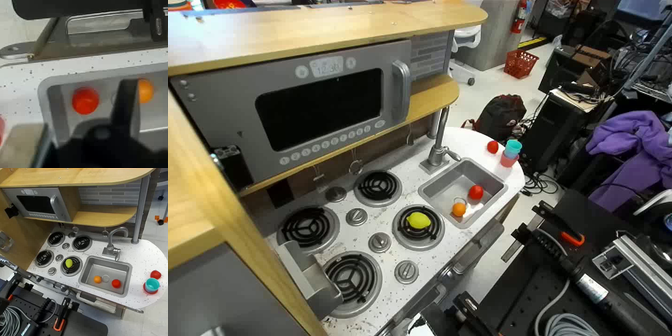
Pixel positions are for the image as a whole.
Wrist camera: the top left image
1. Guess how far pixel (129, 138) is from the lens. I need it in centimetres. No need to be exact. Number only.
11
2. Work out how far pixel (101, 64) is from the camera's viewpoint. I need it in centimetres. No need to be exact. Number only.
65
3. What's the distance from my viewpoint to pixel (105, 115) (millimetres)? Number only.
748
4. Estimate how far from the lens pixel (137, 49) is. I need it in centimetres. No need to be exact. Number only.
64
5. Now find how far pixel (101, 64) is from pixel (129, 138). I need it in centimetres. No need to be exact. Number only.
54
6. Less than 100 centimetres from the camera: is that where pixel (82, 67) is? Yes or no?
Yes
